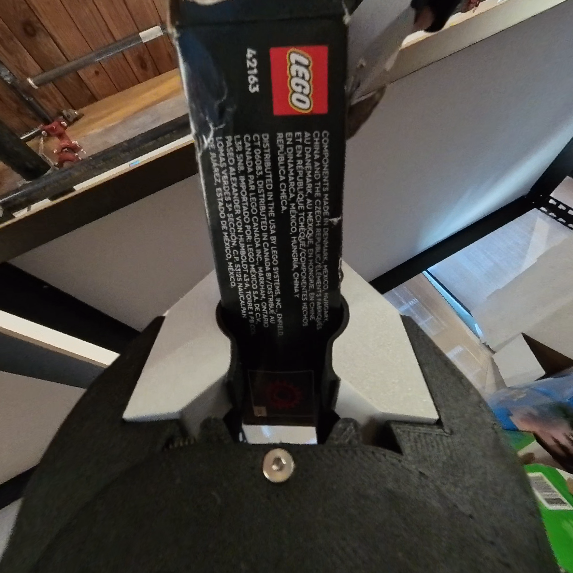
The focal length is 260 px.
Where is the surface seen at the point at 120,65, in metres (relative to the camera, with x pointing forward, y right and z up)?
(1.400, -0.901, 1.201)

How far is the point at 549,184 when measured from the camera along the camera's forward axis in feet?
2.704

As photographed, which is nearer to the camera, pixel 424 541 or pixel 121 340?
pixel 424 541

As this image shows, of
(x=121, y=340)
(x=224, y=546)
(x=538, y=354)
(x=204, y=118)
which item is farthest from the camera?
(x=538, y=354)

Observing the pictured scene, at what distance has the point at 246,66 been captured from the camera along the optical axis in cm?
6.1

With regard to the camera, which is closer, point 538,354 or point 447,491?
point 447,491

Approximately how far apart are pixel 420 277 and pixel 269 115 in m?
0.868

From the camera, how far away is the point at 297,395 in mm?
108

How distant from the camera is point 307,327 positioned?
0.095 m

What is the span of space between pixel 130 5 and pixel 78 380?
5.877 feet

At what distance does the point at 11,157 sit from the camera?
38.91 inches

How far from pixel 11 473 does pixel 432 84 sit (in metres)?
1.207

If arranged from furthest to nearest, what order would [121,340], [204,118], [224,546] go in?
[121,340] > [204,118] > [224,546]

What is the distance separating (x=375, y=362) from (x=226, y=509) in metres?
0.049

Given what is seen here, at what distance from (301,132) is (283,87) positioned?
0.035 ft

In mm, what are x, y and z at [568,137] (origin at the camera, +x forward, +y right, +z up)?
(708, 770, 408)

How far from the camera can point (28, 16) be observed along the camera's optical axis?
1.148 m

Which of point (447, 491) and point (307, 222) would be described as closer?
point (447, 491)

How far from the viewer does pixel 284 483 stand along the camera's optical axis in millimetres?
49

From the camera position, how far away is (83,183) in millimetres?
1146

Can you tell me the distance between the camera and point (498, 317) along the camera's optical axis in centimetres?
62.9

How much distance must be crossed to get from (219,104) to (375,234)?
0.600m

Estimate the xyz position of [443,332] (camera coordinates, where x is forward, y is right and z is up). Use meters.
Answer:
(0.735, 0.439, -0.127)
